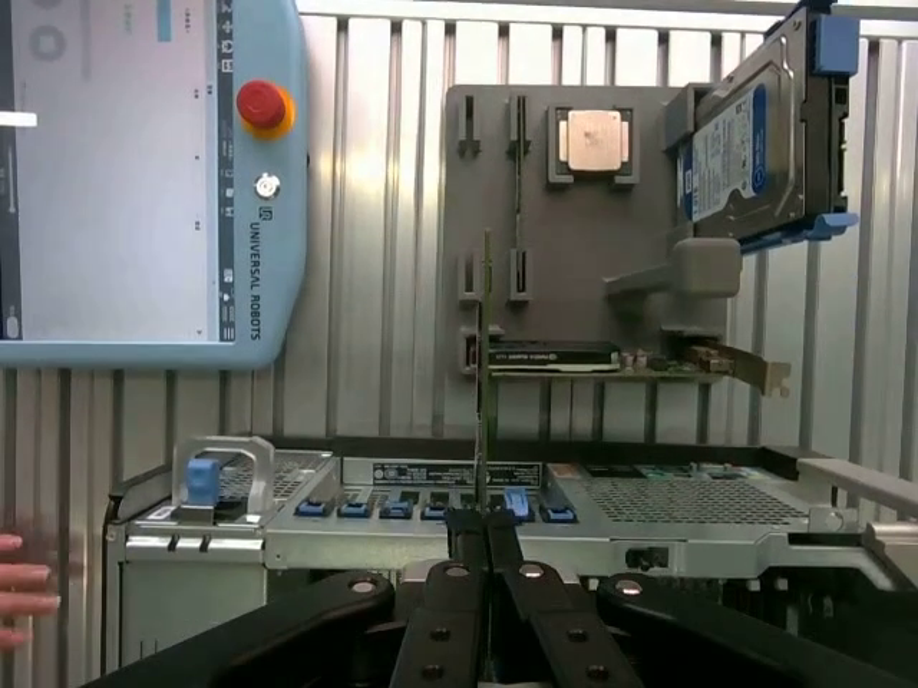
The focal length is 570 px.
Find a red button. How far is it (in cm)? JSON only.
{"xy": [260, 101], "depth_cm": 35.7}
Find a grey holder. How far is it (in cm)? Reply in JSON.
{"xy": [253, 447], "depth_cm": 28.5}
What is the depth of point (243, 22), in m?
0.374
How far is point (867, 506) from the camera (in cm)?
30.4
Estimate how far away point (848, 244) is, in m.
0.426
